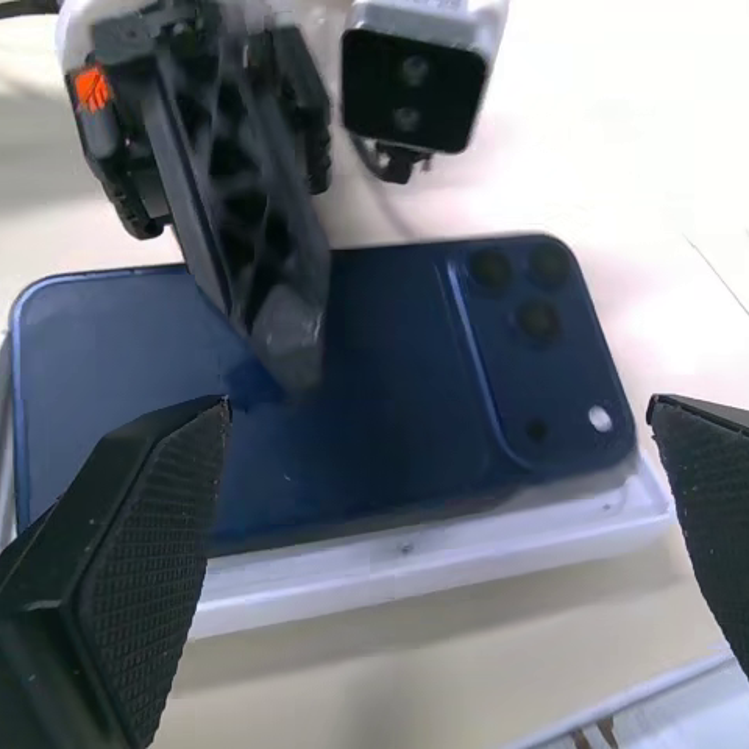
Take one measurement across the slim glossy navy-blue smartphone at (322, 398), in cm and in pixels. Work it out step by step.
True span ≈ 16.0 cm
Edges: (15, 425), (615, 373)
Span in pixels = √((615 − 15)² + (425 − 373)²) = 602 px
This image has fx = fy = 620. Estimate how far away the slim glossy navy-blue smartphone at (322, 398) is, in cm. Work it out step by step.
Distance from the camera = focal length × true span / span in pixels = 620 × 16.0 / 602 = 16.5 cm
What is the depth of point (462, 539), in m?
0.166
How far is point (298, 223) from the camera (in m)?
0.124
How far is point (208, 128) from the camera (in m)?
0.124
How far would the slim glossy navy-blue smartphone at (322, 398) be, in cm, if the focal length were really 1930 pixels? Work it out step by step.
Distance from the camera = focal length × true span / span in pixels = 1930 × 16.0 / 602 = 51.3 cm
